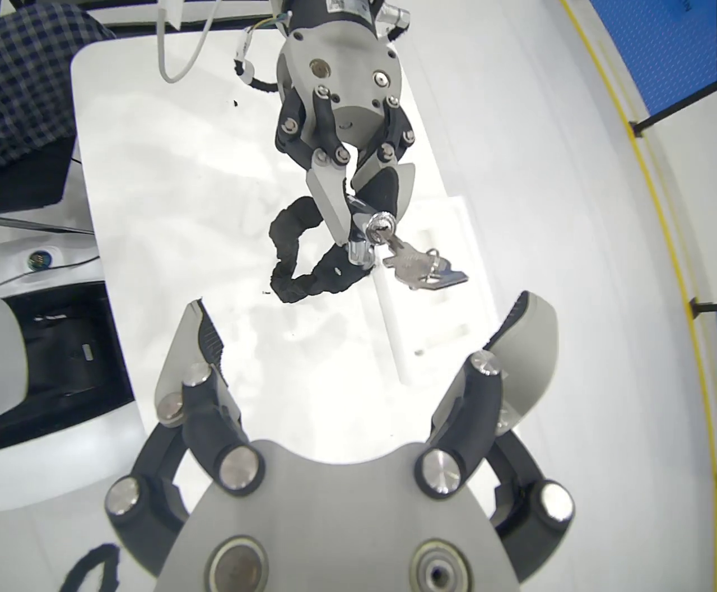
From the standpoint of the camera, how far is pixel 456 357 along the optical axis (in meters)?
0.467

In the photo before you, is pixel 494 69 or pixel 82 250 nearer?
pixel 82 250

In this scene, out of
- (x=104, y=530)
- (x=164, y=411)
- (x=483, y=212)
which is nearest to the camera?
(x=164, y=411)

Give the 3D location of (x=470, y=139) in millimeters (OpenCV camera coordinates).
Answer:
(653, -791, 1402)

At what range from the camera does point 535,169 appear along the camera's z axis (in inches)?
59.84

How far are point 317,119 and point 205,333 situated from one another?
0.125m

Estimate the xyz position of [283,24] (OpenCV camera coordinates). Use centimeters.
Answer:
(-4.4, -17.3, 16.7)

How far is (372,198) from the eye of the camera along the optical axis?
166 millimetres

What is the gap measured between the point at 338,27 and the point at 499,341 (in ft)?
0.629

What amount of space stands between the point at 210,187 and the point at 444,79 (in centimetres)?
158.3

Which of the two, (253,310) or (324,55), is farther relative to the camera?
(253,310)

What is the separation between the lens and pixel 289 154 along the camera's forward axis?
16.2 centimetres

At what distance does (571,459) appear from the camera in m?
1.300

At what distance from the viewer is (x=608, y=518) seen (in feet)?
4.351

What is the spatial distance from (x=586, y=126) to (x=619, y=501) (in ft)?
8.024

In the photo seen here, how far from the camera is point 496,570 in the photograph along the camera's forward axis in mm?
43

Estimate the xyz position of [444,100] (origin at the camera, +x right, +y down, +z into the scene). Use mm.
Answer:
(510, -999, 1388)

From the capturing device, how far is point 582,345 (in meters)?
1.431

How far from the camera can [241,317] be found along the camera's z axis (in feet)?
1.338

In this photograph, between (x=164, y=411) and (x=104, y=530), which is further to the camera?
(x=104, y=530)

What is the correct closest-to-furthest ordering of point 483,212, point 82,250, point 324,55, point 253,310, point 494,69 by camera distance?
point 324,55 < point 253,310 < point 82,250 < point 483,212 < point 494,69

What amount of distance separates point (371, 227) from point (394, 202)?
0.070ft

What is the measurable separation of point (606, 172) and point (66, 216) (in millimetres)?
2926
